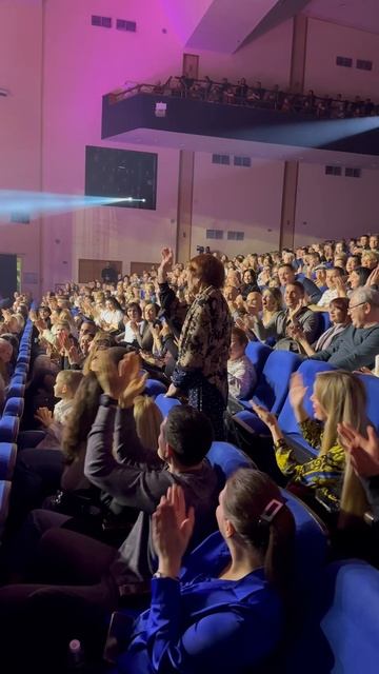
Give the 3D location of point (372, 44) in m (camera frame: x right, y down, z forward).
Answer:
(3.47, -5.56, 10.70)

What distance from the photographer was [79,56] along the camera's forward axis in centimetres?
972

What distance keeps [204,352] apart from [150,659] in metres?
0.83

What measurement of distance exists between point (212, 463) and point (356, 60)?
450 inches

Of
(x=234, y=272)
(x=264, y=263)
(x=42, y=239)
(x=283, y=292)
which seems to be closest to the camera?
(x=283, y=292)

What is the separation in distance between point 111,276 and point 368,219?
17.3ft

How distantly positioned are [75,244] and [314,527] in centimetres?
993

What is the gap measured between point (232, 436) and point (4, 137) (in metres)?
9.36

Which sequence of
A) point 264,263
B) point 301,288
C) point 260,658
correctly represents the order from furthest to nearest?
point 264,263 > point 301,288 > point 260,658

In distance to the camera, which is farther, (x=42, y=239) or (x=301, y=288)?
(x=42, y=239)

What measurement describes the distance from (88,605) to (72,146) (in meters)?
9.85

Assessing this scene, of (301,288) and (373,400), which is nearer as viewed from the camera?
(373,400)

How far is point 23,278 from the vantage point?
10.1 metres

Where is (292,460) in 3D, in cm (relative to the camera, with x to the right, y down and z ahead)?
(23, 28, 127)

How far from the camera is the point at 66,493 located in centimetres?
138

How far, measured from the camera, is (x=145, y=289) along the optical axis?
556cm

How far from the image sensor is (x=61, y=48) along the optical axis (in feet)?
31.7

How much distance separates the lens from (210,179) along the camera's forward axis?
10.5 m

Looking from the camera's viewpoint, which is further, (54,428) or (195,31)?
(195,31)

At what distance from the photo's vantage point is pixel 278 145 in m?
9.05

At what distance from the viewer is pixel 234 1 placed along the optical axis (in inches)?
305

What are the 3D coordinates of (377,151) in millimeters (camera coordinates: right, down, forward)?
(3092, -3057, 9258)

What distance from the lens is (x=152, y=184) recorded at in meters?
10.3
